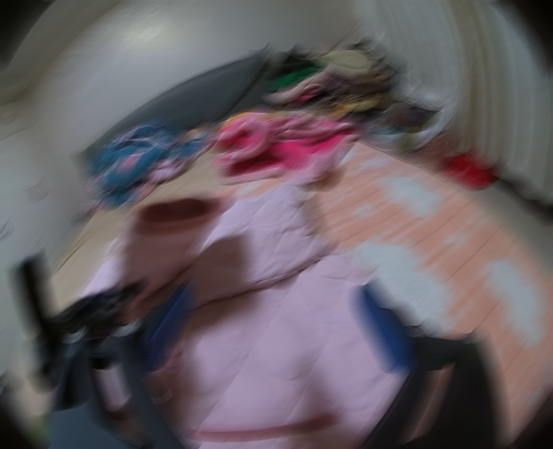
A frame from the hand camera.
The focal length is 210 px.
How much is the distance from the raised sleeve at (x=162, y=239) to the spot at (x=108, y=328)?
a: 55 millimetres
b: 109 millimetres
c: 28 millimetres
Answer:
b: 109 millimetres
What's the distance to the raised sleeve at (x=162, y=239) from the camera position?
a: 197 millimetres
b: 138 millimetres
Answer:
a: 197 millimetres
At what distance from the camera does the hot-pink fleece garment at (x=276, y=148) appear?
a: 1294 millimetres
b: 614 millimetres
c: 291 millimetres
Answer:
b: 614 millimetres
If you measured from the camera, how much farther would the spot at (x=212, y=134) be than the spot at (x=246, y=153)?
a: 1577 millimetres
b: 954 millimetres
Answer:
b: 954 millimetres
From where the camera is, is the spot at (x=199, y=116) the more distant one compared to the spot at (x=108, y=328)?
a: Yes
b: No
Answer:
a: Yes
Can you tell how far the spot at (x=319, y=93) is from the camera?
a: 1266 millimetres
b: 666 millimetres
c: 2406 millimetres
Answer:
a: 1266 millimetres
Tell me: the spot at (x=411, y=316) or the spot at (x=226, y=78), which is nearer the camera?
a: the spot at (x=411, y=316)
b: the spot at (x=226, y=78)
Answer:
a: the spot at (x=411, y=316)
